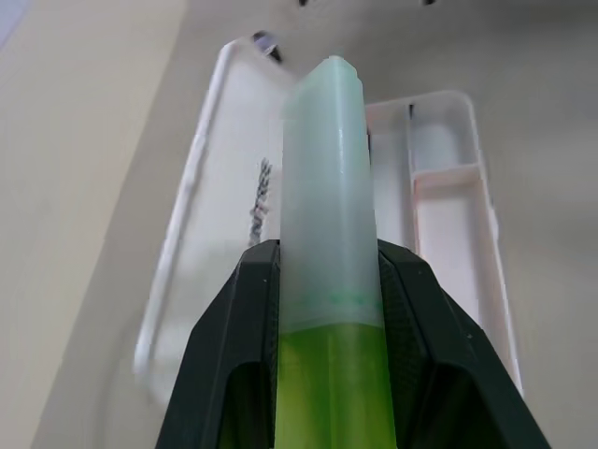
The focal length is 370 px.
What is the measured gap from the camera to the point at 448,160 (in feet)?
0.701

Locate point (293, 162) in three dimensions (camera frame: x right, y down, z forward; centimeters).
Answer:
(-0.1, -1.8, 10.7)

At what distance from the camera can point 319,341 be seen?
0.257ft

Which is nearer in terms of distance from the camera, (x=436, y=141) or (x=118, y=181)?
(x=436, y=141)

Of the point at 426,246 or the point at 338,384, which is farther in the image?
the point at 426,246

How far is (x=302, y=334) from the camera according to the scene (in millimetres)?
82

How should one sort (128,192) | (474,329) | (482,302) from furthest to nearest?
(128,192)
(482,302)
(474,329)

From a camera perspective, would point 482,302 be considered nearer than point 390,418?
No

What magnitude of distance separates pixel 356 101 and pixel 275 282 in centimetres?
6.4

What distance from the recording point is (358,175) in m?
0.097

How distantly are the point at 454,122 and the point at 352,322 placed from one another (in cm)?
19.3

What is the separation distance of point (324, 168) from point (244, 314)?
47 mm

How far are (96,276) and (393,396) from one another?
0.292 meters

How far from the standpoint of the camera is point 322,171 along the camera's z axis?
0.097 metres

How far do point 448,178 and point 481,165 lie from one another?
1.9 cm

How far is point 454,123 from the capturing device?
0.227 metres

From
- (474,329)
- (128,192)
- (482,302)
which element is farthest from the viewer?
(128,192)

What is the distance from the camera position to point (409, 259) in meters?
0.080

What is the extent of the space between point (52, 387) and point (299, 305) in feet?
0.863

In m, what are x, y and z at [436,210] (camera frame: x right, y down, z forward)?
(0.079, -0.009, 0.210)

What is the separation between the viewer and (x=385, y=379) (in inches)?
2.93

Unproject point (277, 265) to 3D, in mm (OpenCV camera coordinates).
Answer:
(-5, 9, 89)

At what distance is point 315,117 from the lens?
0.108 metres
